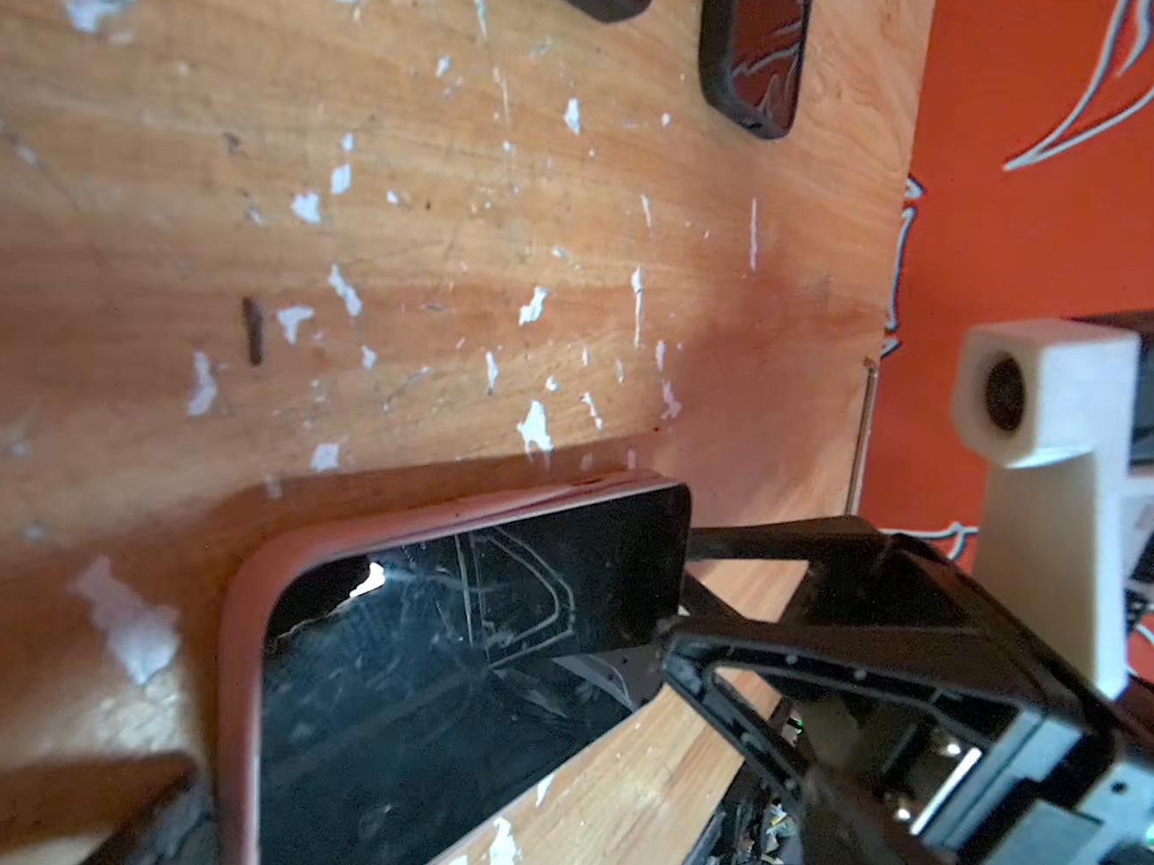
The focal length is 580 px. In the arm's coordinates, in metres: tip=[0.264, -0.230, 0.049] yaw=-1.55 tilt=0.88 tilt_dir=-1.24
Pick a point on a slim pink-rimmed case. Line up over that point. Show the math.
Slim pink-rimmed case: at (305, 548)
Where the gripper would land: (383, 730)
Offset right in the image ~ -0.012 m
Offset up in the image ~ 0.037 m
Image right, in the arm's axes = (cos(yaw), sin(yaw)) = (cos(-1.55), sin(-1.55)) = (0.021, -1.000)
Image up, in the arm's axes = (-sin(yaw), cos(yaw)) = (1.000, 0.021)
Move = offset right * image right + offset up * image up = -0.012 * (0.021, -1.000) + 0.037 * (1.000, 0.021) = (0.037, 0.013) m
Target = tip + move = (0.264, -0.230) + (0.037, 0.013) = (0.301, -0.217) m
Distance to move = sqrt(0.037**2 + 0.013**2) = 0.039 m
Already lined up (within 0.02 m)? 0.039 >= 0.02, so no
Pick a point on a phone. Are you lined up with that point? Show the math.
Phone: at (439, 650)
Where the gripper would land: (383, 730)
Offset right in the image ~ 0.015 m
Offset up in the image ~ 0.010 m
Image right, in the arm's axes = (cos(yaw), sin(yaw)) = (cos(-1.55), sin(-1.55)) = (0.021, -1.000)
Image up, in the arm's axes = (-sin(yaw), cos(yaw)) = (1.000, 0.021)
Move = offset right * image right + offset up * image up = 0.015 * (0.021, -1.000) + 0.010 * (1.000, 0.021) = (0.010, -0.015) m
Target = tip + move = (0.264, -0.230) + (0.010, -0.015) = (0.274, -0.245) m
Distance to move = sqrt(0.010**2 + (-0.015)**2) = 0.018 m
Lined up (within 0.02 m)? 0.018 < 0.02, so yes
